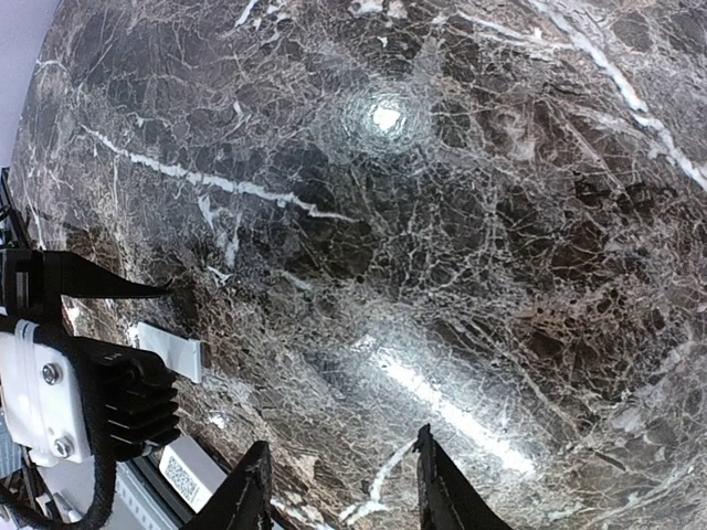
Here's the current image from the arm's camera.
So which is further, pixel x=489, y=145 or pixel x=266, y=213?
pixel x=266, y=213
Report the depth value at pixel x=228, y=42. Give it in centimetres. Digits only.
17.8
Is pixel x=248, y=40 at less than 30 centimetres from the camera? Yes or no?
Yes
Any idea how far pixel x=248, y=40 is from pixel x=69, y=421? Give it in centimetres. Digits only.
18.9
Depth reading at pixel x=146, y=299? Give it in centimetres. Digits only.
22.6
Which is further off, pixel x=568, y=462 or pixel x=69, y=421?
pixel x=568, y=462
